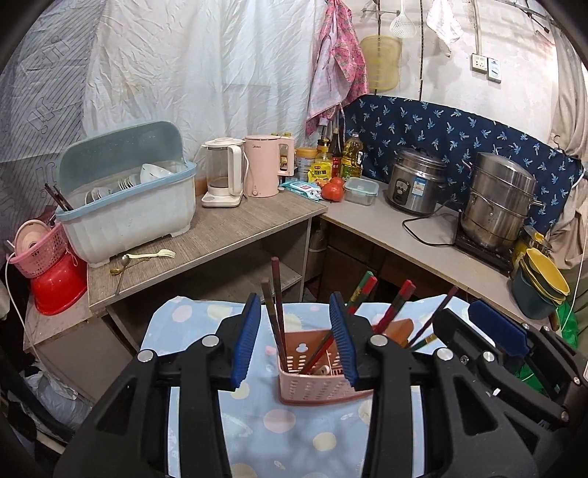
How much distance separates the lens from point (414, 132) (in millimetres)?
980

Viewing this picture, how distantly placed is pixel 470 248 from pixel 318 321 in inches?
25.17

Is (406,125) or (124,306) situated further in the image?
(406,125)

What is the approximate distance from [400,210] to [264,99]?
2.607ft

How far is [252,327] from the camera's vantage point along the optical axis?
0.326 feet

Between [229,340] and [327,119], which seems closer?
[229,340]

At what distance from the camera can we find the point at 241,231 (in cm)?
64.5

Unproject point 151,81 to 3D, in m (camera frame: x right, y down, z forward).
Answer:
(-0.469, -0.517, 0.494)

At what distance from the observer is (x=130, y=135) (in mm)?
465

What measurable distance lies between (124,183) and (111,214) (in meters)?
0.187

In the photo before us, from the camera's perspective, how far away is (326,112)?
1.132 metres

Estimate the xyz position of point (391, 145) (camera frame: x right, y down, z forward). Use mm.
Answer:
(550, -530, 1125)

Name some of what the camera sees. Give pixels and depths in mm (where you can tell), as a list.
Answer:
- pink perforated utensil holder (312,378): 216 mm
- cream plastic fork (159,254): 497 mm
- red basin (59,283)
- blue lid (125,150): 498 mm
- small pink basket (38,252)
- metal spoon (119,270): 437 mm

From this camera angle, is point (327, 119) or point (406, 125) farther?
point (327, 119)

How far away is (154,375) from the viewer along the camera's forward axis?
0.056m

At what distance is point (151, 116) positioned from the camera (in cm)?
56.8

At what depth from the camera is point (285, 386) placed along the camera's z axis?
24.6 cm

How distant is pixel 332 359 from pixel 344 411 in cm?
10.1
